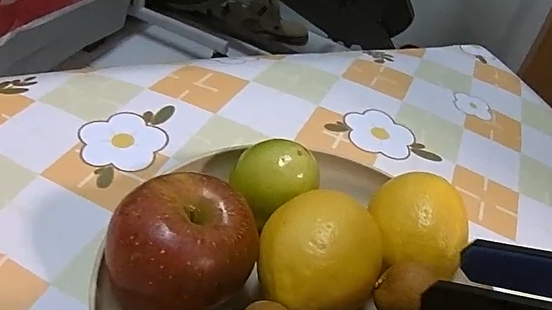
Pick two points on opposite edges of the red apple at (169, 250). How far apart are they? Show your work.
Actual span ≈ 6.4 cm
Edges: (106, 266), (257, 228)
Apparent span = √((257 − 106)² + (266 − 228)²) = 156 px
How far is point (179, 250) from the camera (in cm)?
18.5
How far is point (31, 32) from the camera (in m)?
0.895
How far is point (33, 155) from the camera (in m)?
0.277
